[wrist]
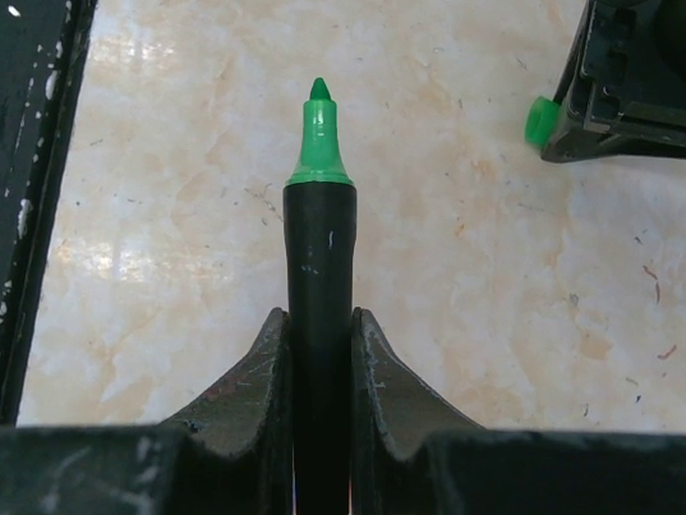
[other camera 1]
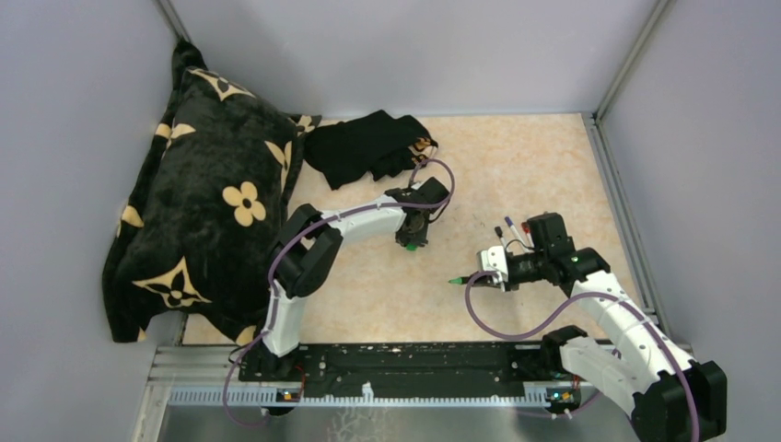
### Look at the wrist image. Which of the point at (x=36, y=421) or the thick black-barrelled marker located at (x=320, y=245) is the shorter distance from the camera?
The closer one is the thick black-barrelled marker located at (x=320, y=245).

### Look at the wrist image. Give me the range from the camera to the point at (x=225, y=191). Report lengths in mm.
The depth is 266 millimeters.

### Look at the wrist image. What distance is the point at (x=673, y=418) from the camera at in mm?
Roughly 303 millimeters from the viewpoint.

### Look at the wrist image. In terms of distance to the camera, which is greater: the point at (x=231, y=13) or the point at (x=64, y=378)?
The point at (x=231, y=13) is farther.

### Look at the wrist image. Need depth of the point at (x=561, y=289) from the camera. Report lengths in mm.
Its depth is about 300 millimeters.

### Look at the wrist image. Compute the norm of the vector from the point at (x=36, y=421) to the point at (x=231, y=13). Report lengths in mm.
approx 213 millimeters

